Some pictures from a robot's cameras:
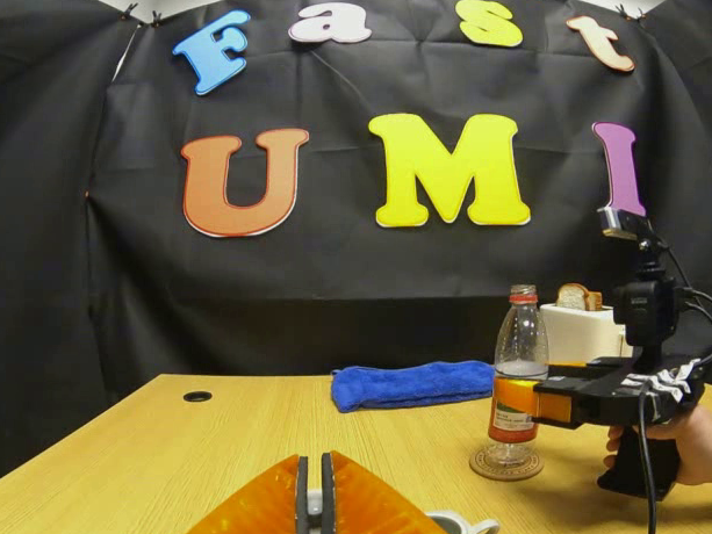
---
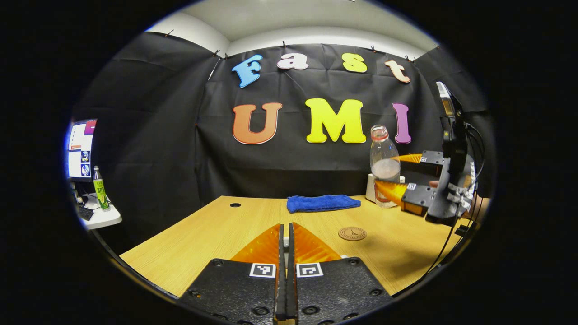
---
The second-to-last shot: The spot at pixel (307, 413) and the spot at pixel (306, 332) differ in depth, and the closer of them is the spot at pixel (307, 413).
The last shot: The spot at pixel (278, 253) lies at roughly 9 centimetres from the camera.
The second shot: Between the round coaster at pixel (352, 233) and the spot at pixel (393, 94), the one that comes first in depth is the round coaster at pixel (352, 233).
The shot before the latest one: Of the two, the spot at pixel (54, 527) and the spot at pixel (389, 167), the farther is the spot at pixel (389, 167).
